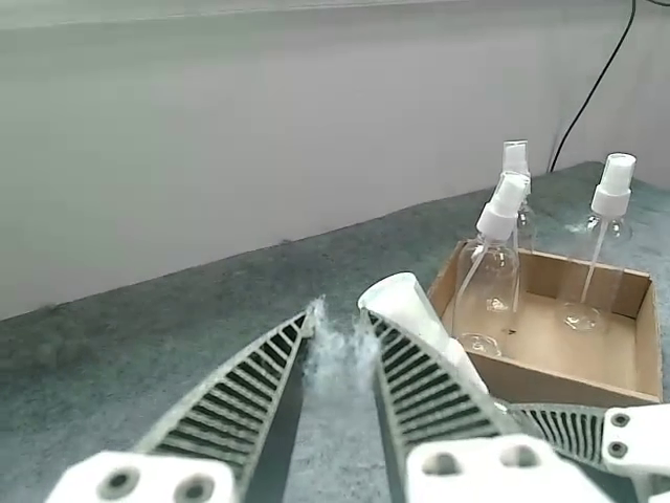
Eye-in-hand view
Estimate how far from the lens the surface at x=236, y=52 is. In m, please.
0.503
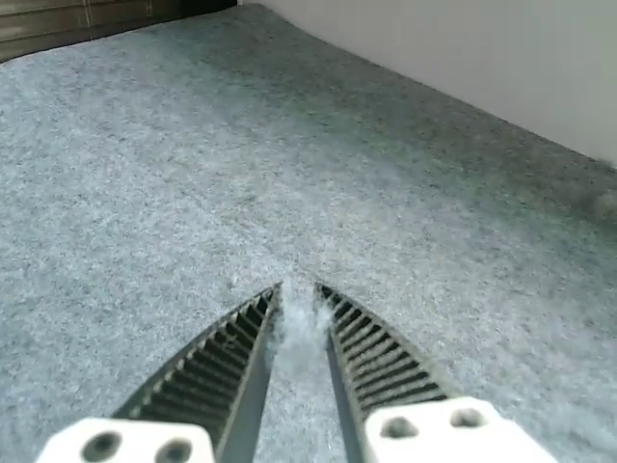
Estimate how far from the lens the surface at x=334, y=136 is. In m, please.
0.389
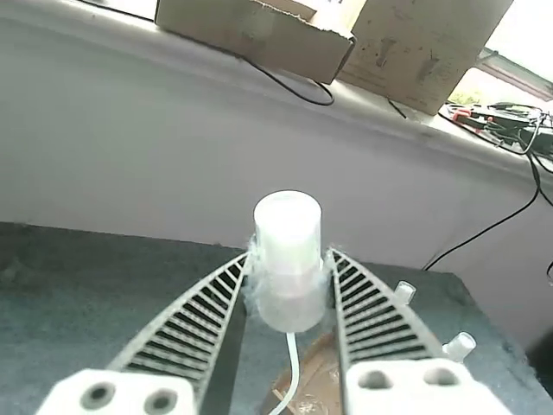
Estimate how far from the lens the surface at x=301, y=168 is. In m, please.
0.608
